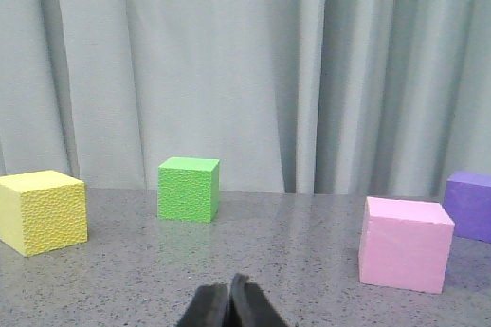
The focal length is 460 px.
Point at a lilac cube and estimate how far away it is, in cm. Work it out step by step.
Location: (476, 199)
Opposite edges: (469, 238), (481, 174)
Size in pixels = sqrt((481 - 469)^2 + (238 - 174)^2) = 65 px
Real size ≈ 7.4 cm
Distance from the camera = focal length * real size / size in pixels = 460 * 7.4 / 65 = 52.4 cm
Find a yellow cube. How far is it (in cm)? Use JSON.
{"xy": [40, 206], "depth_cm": 40.9}
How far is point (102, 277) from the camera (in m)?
0.380
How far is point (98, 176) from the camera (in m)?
0.642
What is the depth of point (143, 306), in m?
0.336
